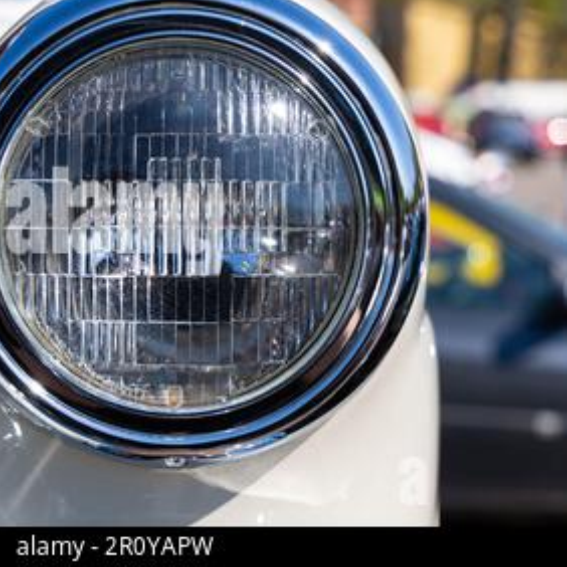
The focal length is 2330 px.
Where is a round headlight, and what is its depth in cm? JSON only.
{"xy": [179, 212], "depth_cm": 107.3}
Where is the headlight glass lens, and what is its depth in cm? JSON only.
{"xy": [173, 226], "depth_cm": 107.3}
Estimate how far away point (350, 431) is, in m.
1.131
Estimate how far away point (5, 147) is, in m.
1.079
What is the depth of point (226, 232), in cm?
107.4
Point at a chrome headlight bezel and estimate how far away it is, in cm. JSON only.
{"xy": [226, 27], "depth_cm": 107.4}
